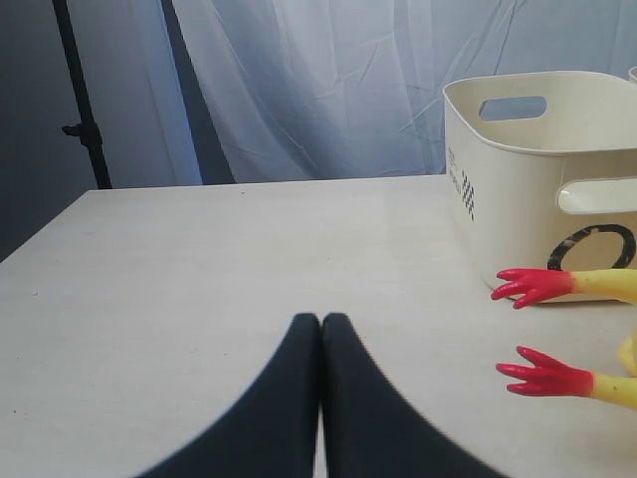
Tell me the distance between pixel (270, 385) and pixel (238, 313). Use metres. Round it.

0.38

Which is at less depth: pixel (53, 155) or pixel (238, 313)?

pixel (238, 313)

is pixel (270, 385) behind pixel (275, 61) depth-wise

no

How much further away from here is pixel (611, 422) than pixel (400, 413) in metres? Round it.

0.24

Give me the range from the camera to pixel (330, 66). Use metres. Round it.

0.80

